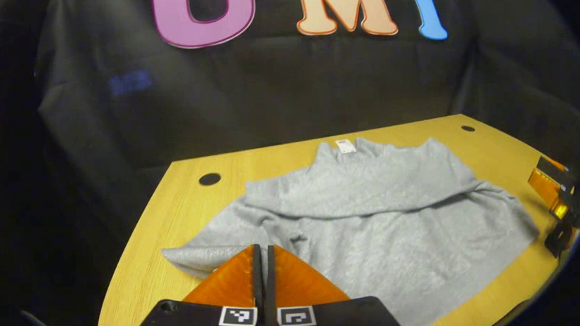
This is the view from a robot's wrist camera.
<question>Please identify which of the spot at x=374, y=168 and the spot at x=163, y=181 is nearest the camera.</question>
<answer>spot at x=374, y=168</answer>
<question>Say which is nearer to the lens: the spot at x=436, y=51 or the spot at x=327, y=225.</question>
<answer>spot at x=327, y=225</answer>
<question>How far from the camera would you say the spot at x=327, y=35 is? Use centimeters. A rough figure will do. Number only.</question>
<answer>50</answer>
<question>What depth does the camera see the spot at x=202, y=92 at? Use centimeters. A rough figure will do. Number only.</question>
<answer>51</answer>
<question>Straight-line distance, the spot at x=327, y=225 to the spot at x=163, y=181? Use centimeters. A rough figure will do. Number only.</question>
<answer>42</answer>
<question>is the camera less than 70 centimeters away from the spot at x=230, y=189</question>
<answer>Yes</answer>
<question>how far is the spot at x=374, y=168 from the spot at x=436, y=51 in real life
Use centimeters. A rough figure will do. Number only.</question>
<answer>56</answer>
